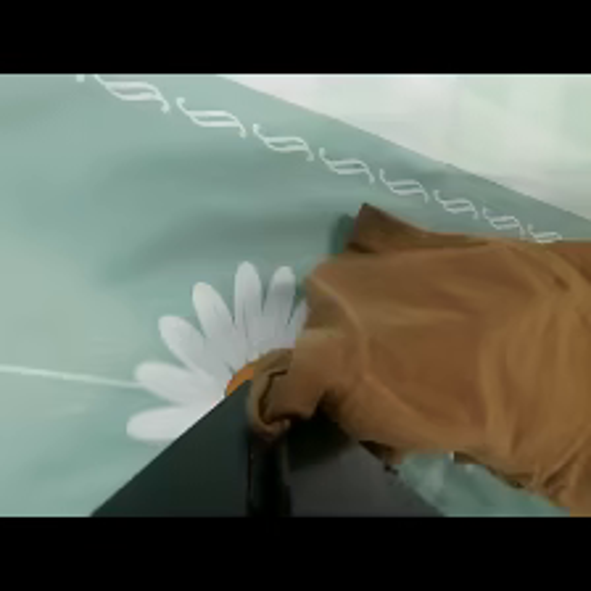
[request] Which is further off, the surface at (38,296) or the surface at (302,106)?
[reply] the surface at (302,106)
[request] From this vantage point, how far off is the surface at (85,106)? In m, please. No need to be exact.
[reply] 0.24 metres
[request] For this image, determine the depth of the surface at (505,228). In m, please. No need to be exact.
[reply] 0.35 metres
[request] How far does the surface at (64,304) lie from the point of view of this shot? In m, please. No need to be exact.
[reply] 0.24 metres
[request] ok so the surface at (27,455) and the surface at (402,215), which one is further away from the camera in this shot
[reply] the surface at (402,215)
